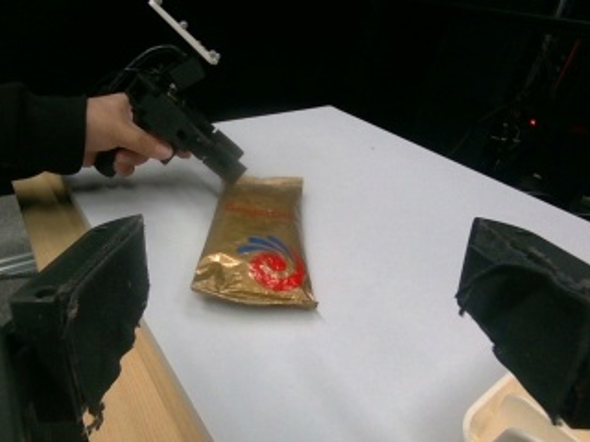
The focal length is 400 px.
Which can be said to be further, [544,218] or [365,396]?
[544,218]

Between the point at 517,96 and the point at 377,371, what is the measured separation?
1753mm

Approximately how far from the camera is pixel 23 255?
3.986ft

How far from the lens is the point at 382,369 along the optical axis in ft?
0.91

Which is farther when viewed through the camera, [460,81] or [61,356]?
[460,81]

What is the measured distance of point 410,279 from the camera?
36.6 cm

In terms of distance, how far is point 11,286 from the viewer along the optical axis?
1107mm

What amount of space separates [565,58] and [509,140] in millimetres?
381

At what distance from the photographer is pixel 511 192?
0.54 metres

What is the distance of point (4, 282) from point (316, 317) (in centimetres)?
119.4

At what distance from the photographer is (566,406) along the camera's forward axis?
0.244ft

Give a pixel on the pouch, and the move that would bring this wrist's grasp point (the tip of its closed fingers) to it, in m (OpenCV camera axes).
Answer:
[260, 244], offset (-0.029, 0.013, 0.224)

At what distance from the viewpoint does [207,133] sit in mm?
417

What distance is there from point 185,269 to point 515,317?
0.29 m

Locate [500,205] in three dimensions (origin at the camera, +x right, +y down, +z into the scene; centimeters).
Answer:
(24.8, -1.9, 50.6)

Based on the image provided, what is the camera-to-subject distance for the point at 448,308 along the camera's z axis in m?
0.34

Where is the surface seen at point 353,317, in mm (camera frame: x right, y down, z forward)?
(44, 75, 316)

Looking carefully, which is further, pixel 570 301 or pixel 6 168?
pixel 6 168
